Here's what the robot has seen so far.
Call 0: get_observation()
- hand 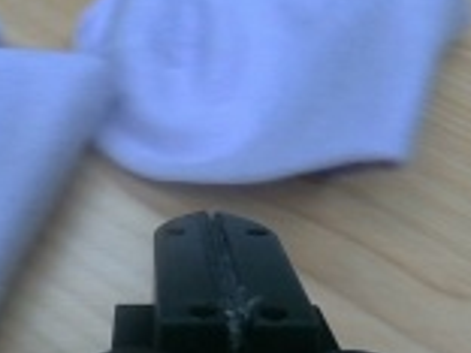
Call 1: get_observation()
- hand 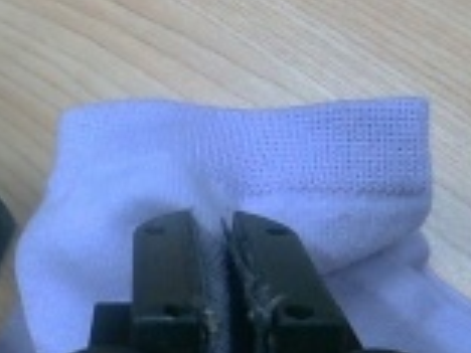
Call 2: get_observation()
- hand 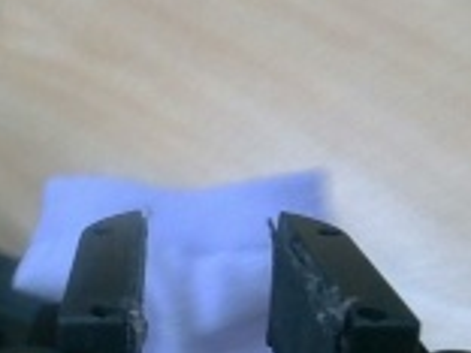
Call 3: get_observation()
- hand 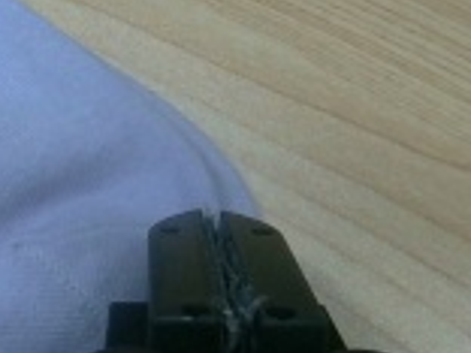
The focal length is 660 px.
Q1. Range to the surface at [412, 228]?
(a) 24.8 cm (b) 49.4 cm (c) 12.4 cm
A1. c

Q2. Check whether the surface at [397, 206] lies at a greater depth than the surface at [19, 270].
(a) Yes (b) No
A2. a

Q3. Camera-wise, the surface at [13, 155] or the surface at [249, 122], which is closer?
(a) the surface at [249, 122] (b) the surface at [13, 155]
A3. b

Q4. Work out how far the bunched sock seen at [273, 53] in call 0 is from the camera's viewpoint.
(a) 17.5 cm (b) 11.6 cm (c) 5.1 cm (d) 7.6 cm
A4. a

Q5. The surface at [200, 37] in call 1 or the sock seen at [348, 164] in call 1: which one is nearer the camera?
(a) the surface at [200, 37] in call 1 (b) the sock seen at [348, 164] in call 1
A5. b

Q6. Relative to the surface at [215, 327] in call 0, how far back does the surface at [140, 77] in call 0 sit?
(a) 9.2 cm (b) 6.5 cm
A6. a

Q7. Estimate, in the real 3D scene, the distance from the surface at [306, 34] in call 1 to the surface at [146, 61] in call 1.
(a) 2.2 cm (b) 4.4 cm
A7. b

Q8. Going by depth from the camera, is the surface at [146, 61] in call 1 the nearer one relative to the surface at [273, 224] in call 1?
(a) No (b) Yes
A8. a

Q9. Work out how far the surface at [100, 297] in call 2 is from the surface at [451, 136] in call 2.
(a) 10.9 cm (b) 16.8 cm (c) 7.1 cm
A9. b

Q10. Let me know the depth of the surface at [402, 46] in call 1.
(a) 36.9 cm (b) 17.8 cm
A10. b

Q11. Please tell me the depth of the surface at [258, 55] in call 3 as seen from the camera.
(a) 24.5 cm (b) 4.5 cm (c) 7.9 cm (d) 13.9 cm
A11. d

